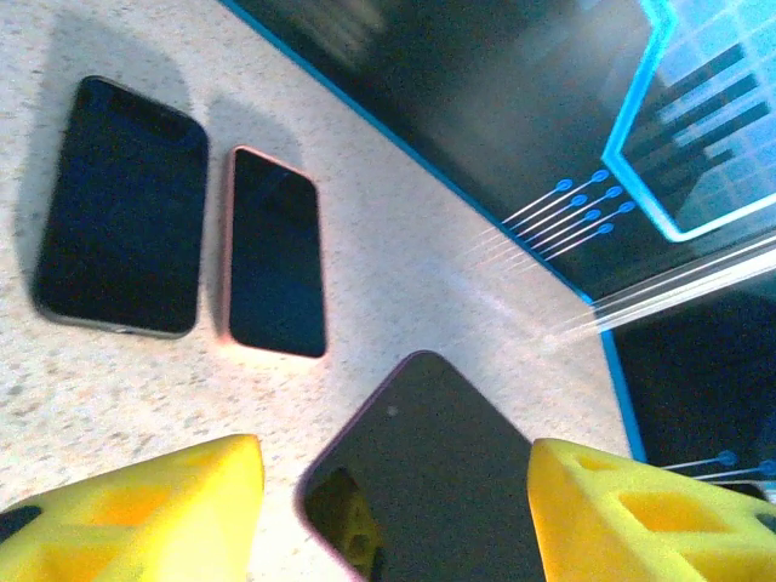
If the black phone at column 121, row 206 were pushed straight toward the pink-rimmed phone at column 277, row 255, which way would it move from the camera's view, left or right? right
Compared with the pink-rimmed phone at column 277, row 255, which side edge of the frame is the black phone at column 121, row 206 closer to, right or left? left
